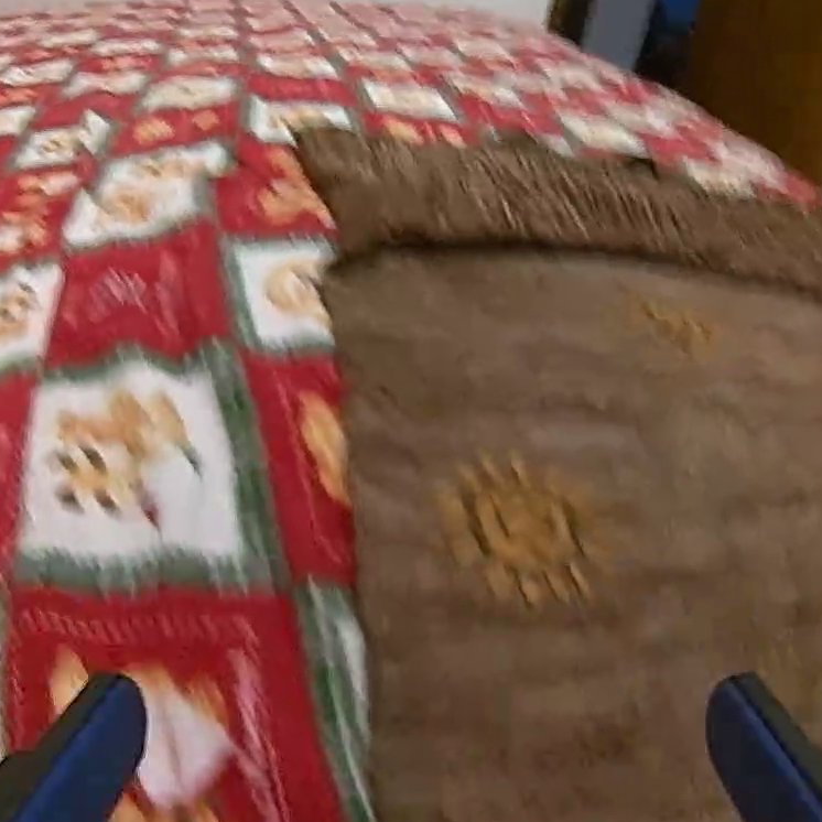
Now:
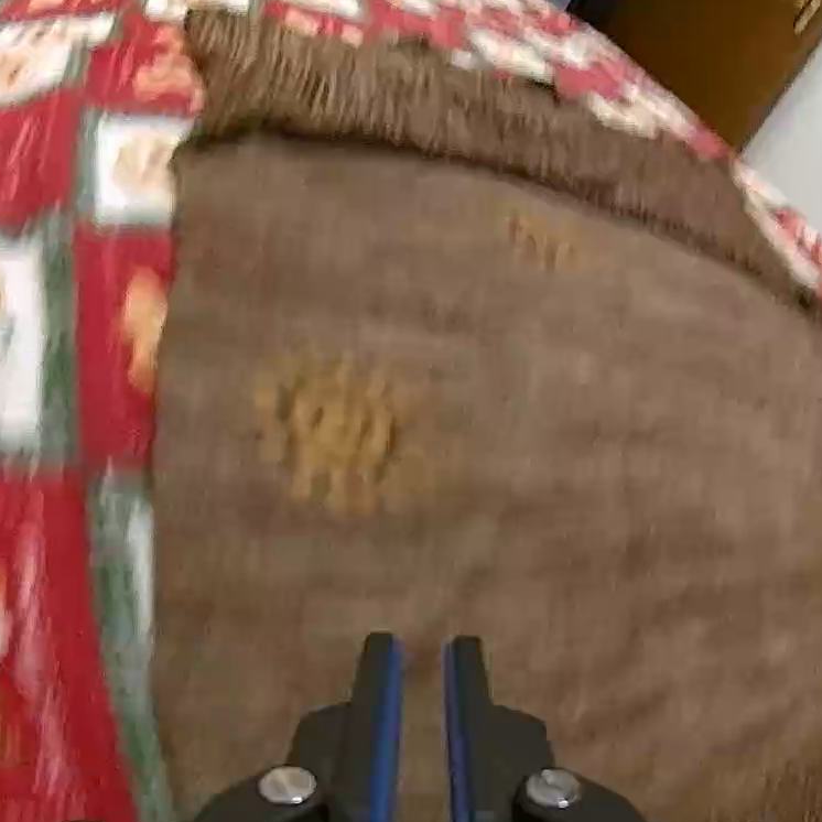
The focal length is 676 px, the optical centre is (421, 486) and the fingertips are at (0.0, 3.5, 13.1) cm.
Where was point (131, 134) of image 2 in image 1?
[272, 262]
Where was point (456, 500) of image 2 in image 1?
[639, 583]
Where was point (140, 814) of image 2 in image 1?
out of view
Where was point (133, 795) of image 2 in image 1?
out of view
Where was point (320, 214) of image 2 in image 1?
[467, 322]
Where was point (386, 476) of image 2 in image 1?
[572, 568]
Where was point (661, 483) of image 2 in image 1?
[817, 541]
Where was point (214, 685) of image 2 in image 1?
[432, 777]
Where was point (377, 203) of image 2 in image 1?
[517, 304]
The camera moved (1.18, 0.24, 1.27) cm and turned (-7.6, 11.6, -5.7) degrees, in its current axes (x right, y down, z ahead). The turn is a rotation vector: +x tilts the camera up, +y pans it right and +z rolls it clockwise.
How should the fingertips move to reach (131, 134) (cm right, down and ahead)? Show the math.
In image 1: (272, 262)
Lens distortion: too large to triangulate
Depth ~ 22.0 cm
Right of the camera ~ -11.3 cm
Down from the camera ~ -13.7 cm
Offset = (right, down, depth) - fingertips = (-11.3, -13.7, 22.0) - (0.0, 3.5, 13.1) = (-11.3, -17.2, 8.9) cm
Between the fingers? no
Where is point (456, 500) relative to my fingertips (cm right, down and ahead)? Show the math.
In image 1: (639, 583)
Lens distortion: too large to triangulate
Depth ~ 18.1 cm
Right of the camera = (x - centre x) * depth / focal length = (456 - 421) * 18.1 / 676 = 0.9 cm
Down from the camera = (y - centre y) * depth / focal length = (500 - 486) * 18.1 / 676 = 0.4 cm
Offset = (right, down, depth) - fingertips = (0.9, 0.4, 18.1) - (0.0, 3.5, 13.1) = (0.9, -3.1, 5.0) cm
Between the fingers? no
